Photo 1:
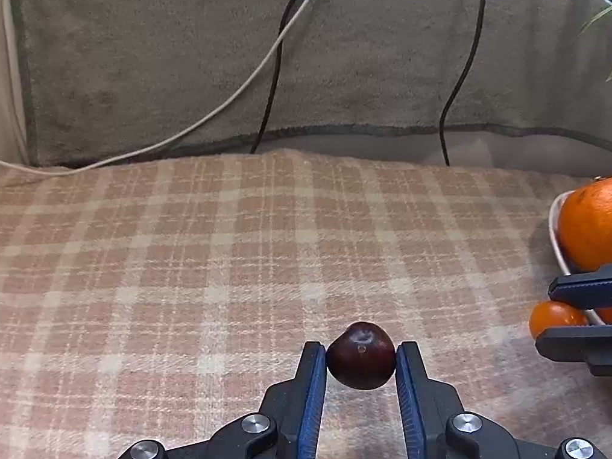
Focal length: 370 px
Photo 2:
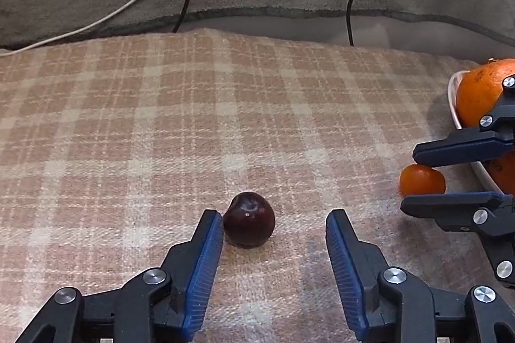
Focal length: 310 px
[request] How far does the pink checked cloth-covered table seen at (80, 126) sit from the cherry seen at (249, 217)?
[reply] 11.1 cm
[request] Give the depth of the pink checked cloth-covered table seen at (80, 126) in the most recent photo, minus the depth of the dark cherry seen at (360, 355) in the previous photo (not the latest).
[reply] 3.5 cm
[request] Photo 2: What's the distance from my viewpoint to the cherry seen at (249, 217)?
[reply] 12.6 cm
